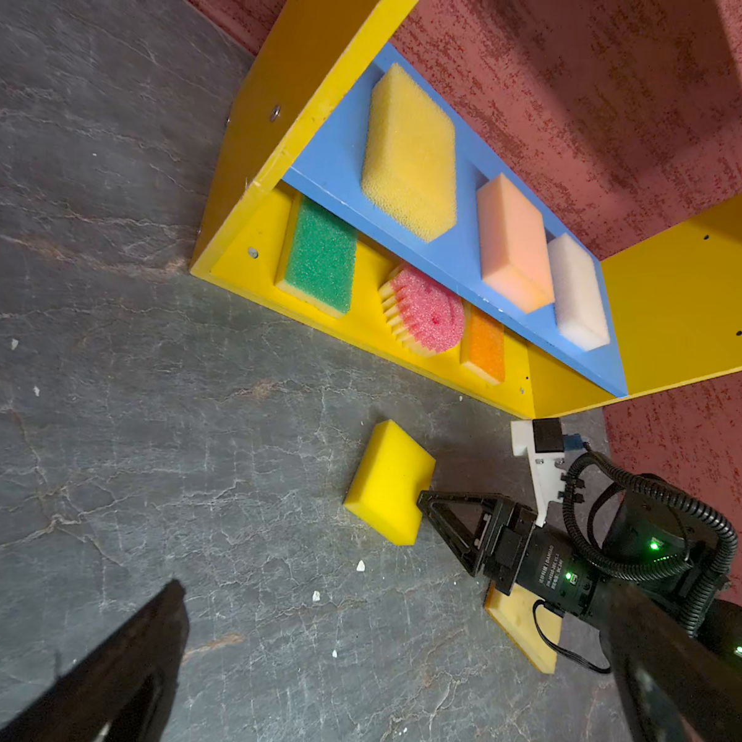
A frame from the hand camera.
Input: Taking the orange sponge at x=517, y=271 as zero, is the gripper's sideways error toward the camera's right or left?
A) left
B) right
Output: A)
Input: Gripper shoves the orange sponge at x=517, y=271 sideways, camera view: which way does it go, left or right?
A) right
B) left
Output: A)
